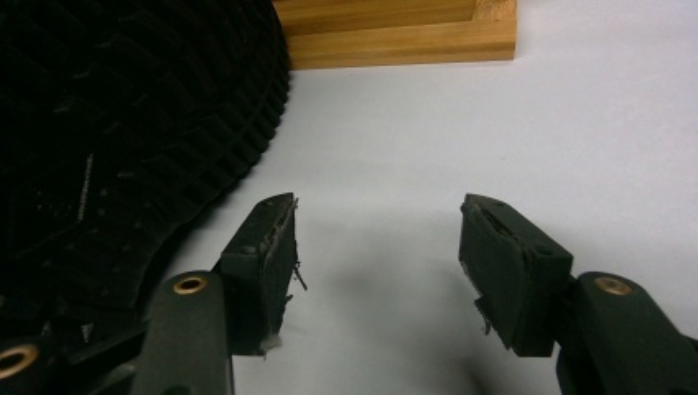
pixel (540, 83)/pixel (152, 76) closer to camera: pixel (152, 76)
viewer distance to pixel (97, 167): 10.9 cm
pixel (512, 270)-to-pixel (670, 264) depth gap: 3.1 cm
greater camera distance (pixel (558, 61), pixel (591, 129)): pixel (558, 61)
